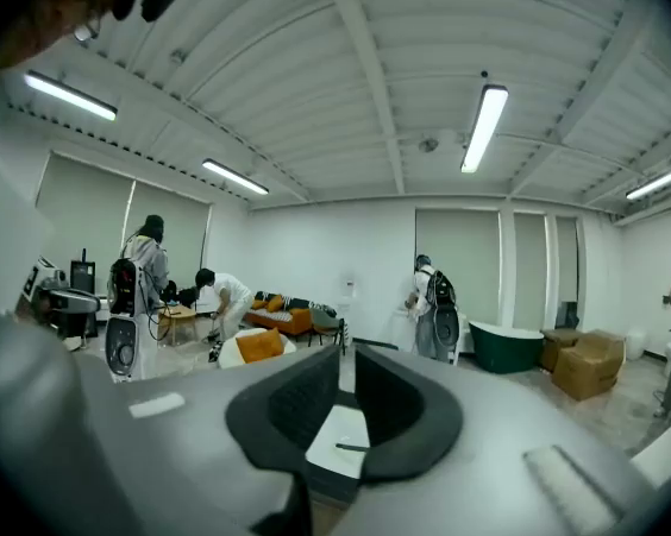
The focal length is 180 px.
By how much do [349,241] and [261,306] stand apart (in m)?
2.345

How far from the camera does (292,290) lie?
12.985 feet

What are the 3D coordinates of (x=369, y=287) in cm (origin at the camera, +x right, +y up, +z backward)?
(62.9, -36.0, -329.9)

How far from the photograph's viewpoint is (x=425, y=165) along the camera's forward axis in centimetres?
222.1

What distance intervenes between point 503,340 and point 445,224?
2099 mm

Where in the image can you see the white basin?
(338, 437)

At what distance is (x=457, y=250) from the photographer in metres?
2.745

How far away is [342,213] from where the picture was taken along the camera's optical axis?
3.582 metres

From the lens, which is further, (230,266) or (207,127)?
(230,266)

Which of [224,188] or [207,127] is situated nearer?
[207,127]

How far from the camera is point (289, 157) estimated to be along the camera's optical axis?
7.796 feet

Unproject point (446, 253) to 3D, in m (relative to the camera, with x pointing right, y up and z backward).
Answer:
(1.947, 0.235, -2.814)

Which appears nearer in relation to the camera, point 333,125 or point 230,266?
point 333,125

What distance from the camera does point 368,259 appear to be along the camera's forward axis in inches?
131.34

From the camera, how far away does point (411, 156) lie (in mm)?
2066

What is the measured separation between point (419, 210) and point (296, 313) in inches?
114.86

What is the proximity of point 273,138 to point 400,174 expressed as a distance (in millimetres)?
1815

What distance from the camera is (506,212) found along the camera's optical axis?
230.1 cm
